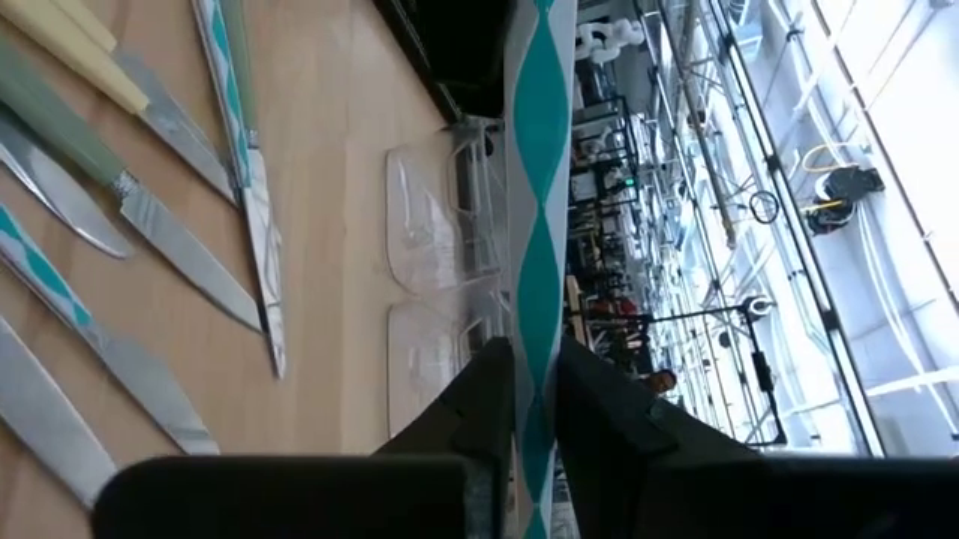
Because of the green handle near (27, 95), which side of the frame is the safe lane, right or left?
Right.
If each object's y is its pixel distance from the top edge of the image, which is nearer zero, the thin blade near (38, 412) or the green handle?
The green handle.
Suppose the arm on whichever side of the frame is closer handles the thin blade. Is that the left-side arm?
Yes.
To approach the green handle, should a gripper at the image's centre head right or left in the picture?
Left.
